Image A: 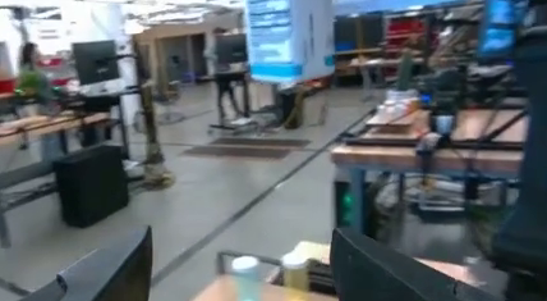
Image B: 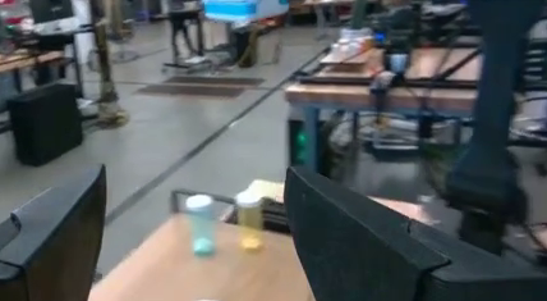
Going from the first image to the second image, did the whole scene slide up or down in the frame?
up
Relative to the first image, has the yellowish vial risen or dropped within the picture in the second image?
risen
